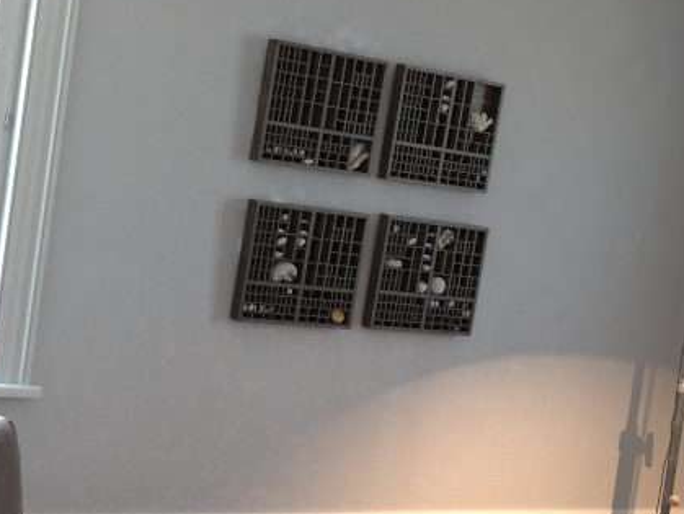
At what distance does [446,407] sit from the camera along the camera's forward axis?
550 centimetres

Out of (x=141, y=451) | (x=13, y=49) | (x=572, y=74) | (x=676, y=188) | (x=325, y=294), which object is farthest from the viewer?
(x=676, y=188)

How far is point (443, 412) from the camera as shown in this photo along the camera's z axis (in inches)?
216

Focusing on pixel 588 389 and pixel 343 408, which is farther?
pixel 588 389

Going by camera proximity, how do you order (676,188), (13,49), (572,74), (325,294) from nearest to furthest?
(13,49)
(325,294)
(572,74)
(676,188)

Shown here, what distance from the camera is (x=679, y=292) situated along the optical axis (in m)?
6.13

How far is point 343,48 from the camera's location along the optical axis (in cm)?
505

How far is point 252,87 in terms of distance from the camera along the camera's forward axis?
4.87 metres

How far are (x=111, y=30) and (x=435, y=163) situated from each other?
1.35 meters

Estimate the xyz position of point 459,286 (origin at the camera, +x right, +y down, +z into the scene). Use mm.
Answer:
(435, 108, 5395)

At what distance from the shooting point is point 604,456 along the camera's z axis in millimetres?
5998

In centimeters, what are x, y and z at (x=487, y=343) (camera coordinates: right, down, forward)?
(56, 33, 558)

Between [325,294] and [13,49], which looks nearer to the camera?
[13,49]

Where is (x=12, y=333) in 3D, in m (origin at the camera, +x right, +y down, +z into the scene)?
(-1.02, 0.24, 4.47)

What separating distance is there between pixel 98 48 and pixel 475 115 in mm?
1514

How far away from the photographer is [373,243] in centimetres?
522

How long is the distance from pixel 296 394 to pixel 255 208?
2.34 feet

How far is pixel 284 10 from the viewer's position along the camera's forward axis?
16.1 feet

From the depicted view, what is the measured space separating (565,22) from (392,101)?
35.2 inches

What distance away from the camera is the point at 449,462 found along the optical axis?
5.54 m

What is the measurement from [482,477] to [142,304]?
1.66 metres

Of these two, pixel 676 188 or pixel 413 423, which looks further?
pixel 676 188

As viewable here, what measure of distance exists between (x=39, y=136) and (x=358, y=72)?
1190 mm
